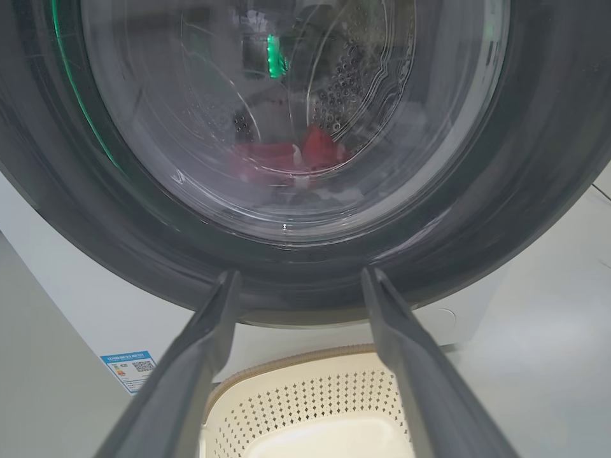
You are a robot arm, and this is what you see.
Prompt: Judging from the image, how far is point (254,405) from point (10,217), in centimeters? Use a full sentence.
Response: The distance of point (254,405) from point (10,217) is about 33.0 centimeters.

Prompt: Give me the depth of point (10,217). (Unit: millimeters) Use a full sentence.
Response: The z-distance from the camera to point (10,217) is 263 millimeters.

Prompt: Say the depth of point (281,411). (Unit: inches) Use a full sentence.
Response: Seen from the camera, point (281,411) lies at a depth of 16.1 inches.

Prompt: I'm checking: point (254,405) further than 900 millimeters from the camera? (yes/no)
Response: no

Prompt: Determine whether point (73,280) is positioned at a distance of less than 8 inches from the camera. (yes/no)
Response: no

